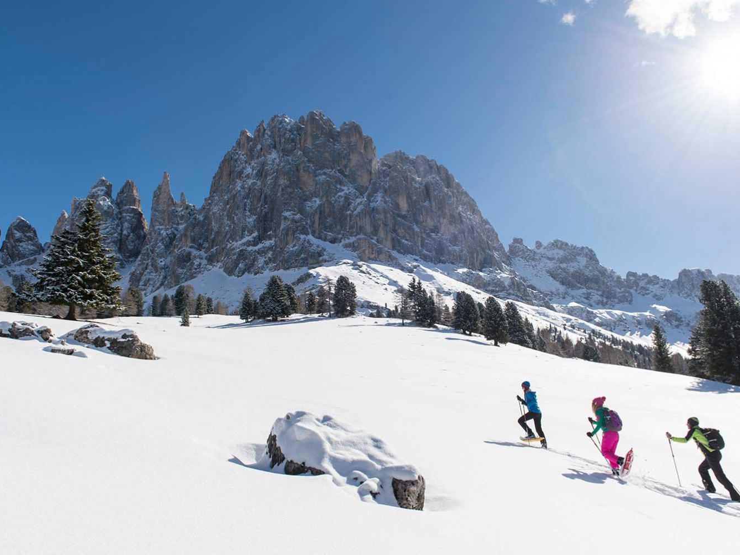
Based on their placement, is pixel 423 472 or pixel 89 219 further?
pixel 89 219

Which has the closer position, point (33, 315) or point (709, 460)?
point (709, 460)

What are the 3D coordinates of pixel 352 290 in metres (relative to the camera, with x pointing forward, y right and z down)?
(77.88, -3.46, 2.87)

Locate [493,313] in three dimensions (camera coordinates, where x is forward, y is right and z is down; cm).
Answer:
(5284, 1833, 540)

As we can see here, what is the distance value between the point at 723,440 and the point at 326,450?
763 centimetres

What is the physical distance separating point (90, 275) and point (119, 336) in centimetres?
1447

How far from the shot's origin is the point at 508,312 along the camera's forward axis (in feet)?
240

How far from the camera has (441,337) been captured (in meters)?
48.5

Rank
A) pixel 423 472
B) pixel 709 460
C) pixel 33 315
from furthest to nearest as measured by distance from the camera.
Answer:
pixel 33 315 → pixel 709 460 → pixel 423 472

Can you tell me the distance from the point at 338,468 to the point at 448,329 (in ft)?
209

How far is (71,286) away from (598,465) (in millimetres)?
26922

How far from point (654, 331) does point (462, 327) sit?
28.8 metres

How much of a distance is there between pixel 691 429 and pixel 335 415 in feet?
24.8

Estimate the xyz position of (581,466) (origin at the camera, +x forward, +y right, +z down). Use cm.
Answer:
(687, 409, 365)

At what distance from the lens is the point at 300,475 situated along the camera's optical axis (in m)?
4.11

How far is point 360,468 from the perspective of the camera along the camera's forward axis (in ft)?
13.8

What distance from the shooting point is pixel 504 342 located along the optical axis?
52.7 meters

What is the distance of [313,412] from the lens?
548cm

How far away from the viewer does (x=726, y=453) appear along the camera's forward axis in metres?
9.45

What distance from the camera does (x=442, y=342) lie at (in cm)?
4286

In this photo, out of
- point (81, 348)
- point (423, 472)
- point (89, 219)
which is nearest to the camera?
point (423, 472)

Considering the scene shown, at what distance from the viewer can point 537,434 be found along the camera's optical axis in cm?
864

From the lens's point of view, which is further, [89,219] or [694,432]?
[89,219]
